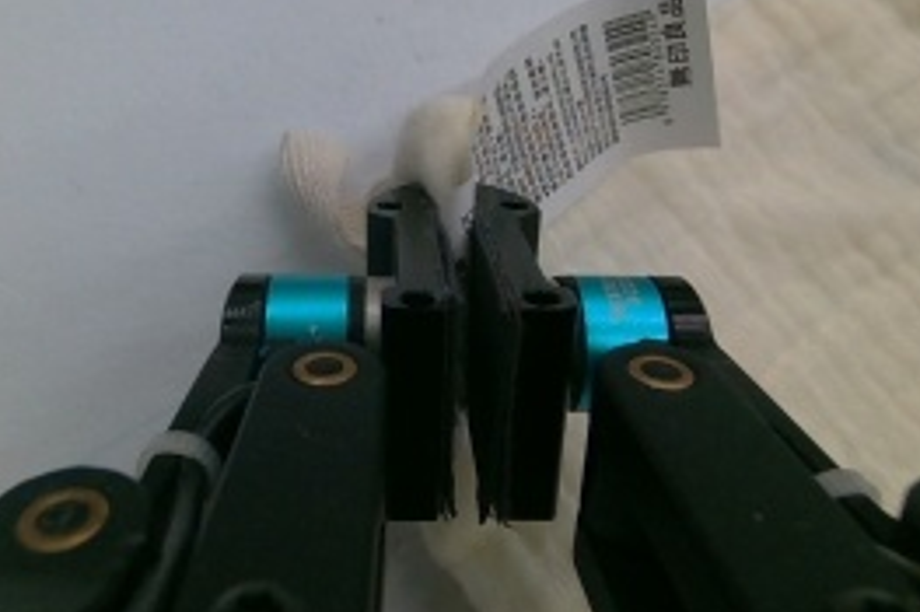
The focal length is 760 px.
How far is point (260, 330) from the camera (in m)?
0.082
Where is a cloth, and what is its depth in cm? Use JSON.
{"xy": [890, 194], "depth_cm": 13.8}
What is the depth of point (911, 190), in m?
0.138
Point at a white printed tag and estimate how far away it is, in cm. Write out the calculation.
Position in the image: (599, 82)
Opposite edges: (557, 18), (619, 158)
Size in pixels = √((619 − 557)² + (158 − 18)²) = 153 px
Physical size ≈ 2.4 cm
Distance from the camera = focal length × physical size ÷ size in pixels = 760 × 2.4 ÷ 153 = 11.9 cm
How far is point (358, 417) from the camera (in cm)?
6.4
